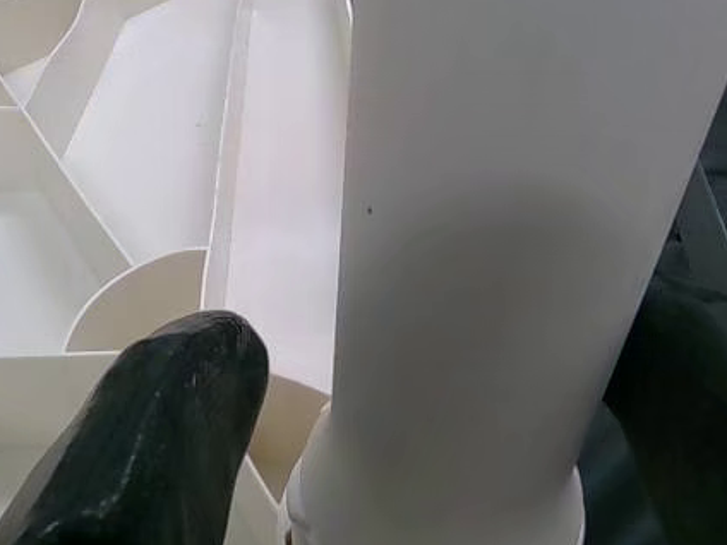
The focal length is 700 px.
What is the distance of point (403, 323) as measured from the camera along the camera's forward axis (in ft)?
0.250

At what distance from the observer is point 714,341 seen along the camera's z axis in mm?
70

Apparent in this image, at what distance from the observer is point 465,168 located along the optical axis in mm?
69

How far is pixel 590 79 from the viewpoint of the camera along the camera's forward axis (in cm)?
6.4

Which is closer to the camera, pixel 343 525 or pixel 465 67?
pixel 465 67

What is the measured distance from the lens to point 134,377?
7.2cm

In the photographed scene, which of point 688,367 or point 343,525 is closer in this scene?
point 688,367

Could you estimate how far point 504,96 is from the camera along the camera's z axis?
0.215ft

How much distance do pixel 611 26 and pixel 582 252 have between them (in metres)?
0.022

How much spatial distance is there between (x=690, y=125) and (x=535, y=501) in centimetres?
5.2

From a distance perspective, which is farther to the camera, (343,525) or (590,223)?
(343,525)

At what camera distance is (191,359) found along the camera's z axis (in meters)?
0.078

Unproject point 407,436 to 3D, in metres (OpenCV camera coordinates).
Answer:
(0.005, 0.019, 0.084)

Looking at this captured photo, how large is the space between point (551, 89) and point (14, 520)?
6.2 cm

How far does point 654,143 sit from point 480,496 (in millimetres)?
49

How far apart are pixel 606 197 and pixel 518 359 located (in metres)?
0.022

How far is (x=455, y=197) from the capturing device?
7.1cm

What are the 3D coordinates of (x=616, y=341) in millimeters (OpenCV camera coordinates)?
(27, 7, 75)

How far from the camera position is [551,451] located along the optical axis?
0.290ft

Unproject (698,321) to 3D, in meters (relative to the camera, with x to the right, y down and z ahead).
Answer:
(0.035, 0.005, 0.073)

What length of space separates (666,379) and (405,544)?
0.135 feet
